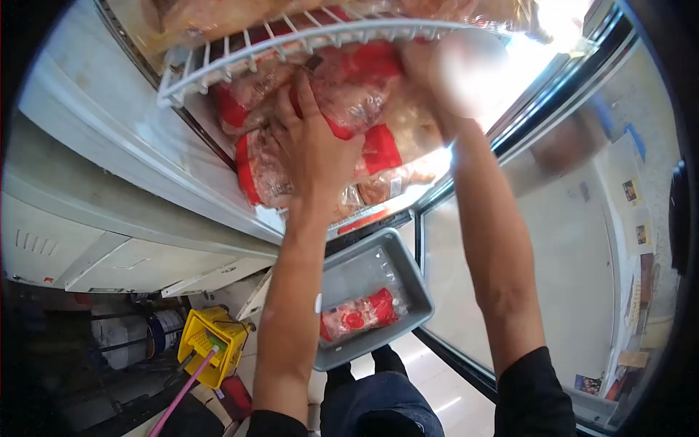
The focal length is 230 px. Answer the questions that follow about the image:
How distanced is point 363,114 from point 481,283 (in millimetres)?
236

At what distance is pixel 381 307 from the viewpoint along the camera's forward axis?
71.1cm

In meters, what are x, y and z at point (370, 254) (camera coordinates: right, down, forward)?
(0.094, 0.137, 0.820)

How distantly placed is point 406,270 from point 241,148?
70.3 centimetres

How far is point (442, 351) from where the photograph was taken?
52.0 cm

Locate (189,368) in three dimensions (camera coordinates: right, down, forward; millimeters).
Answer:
(-773, 755, 725)

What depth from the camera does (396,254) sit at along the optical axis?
0.821 meters

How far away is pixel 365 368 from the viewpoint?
0.855 meters

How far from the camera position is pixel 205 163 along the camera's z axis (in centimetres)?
20.8

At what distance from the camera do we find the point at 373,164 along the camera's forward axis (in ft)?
1.055

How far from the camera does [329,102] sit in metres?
0.240

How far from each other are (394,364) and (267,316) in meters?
0.839

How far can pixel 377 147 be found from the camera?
0.326m

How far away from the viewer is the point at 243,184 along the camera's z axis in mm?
292

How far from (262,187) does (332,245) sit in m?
0.651

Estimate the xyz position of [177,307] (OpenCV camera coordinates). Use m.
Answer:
(-1.043, 0.563, 1.030)

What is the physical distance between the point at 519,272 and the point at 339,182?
0.214 metres
